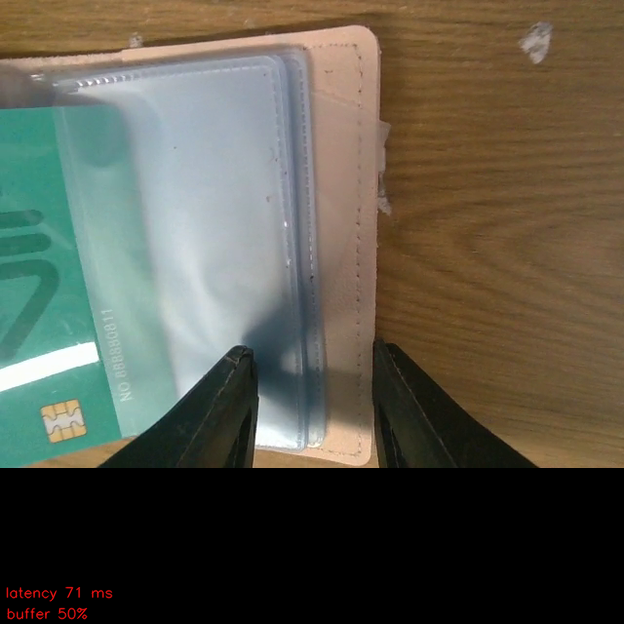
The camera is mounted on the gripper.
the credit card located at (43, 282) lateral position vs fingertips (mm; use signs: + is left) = +64
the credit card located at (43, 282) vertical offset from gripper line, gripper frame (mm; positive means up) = +22
